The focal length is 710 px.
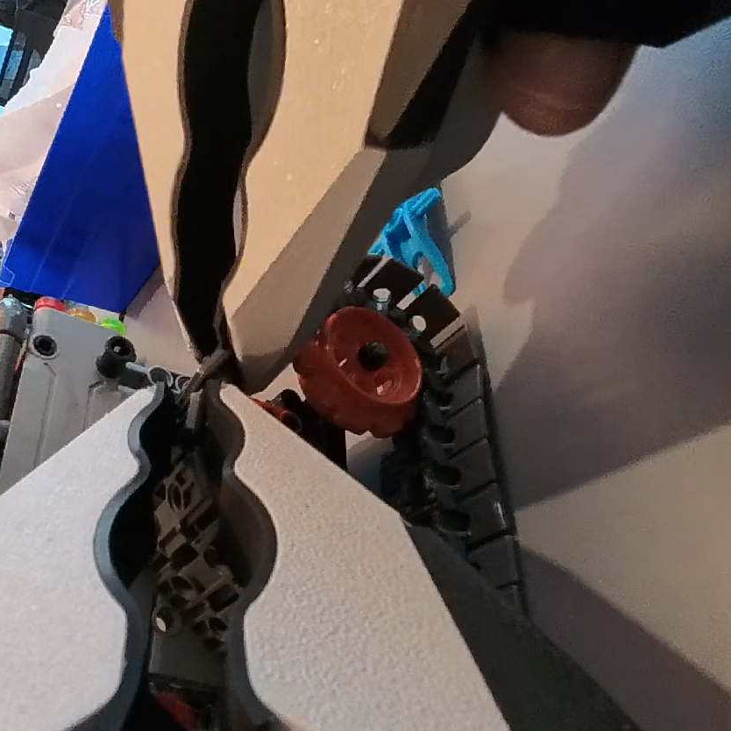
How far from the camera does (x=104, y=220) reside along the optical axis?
0.466m

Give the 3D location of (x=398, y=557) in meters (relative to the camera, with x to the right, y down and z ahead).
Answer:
(0.003, 0.025, 0.091)

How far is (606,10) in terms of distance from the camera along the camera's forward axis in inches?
4.58

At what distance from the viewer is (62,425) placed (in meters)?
0.142

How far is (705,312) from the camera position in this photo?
0.155 m

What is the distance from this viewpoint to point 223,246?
0.148 m

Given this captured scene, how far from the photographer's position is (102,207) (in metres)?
0.453

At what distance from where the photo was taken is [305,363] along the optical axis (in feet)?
0.570

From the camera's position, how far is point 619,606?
142 millimetres

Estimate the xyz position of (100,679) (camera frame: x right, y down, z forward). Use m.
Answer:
(-0.027, 0.032, 0.065)

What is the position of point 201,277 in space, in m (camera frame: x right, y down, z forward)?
(-0.036, -0.018, 0.146)

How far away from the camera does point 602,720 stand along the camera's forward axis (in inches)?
2.89
